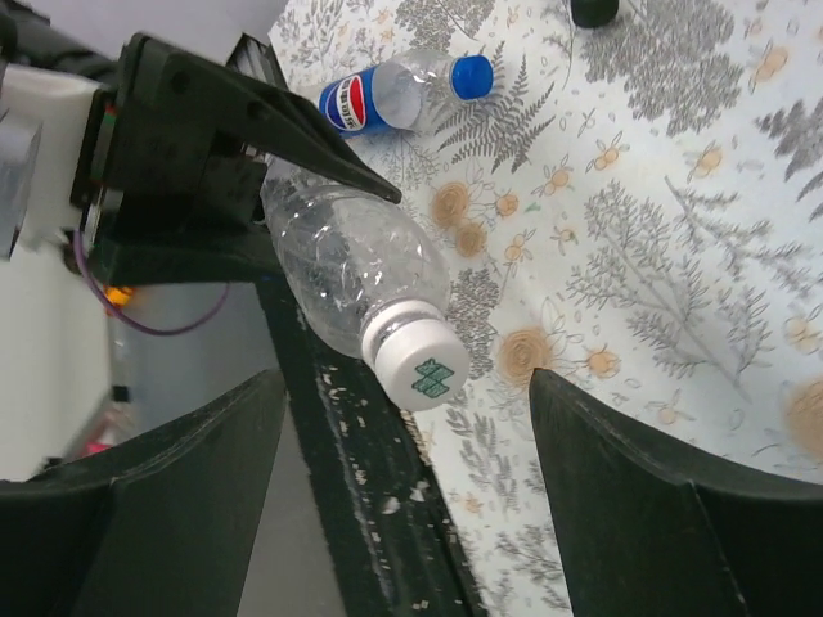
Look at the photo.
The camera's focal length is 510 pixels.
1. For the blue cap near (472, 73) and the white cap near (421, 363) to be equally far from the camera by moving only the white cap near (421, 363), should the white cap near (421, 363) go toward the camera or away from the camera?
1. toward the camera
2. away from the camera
2
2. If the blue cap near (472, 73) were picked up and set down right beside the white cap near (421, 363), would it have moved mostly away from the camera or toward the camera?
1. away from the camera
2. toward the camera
2
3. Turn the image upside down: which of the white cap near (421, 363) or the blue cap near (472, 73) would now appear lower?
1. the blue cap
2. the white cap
1
